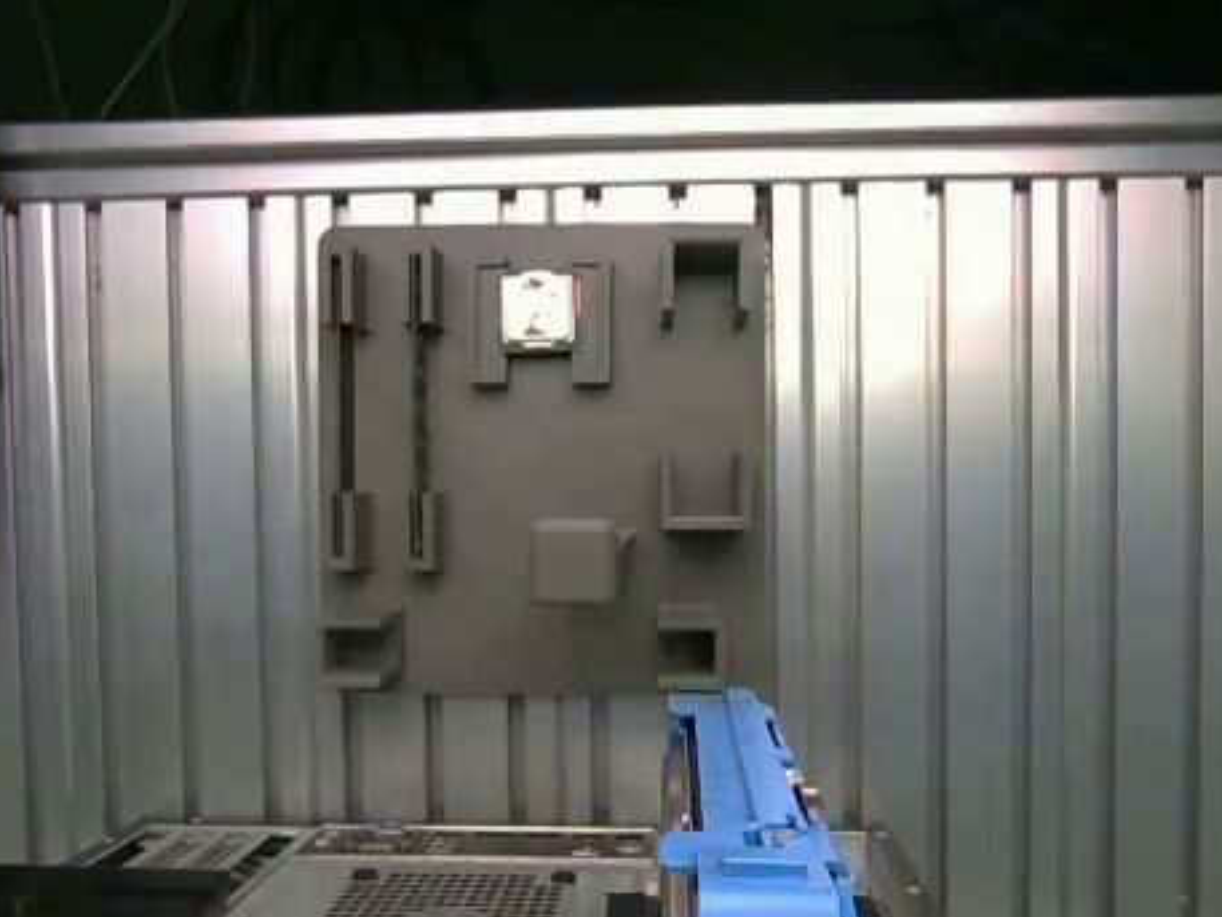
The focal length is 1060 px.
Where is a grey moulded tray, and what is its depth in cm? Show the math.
Position in the image: (541, 397)
Edge pixels: (545, 228), (545, 693)
Size in pixels = 693 − 228 = 465 px
Actual size ≈ 21.6 cm
Depth = focal length × actual size / size in pixels = 1060 × 21.6 / 465 = 49.2 cm
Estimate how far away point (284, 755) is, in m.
0.510
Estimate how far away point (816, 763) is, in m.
0.503
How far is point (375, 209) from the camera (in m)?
0.496
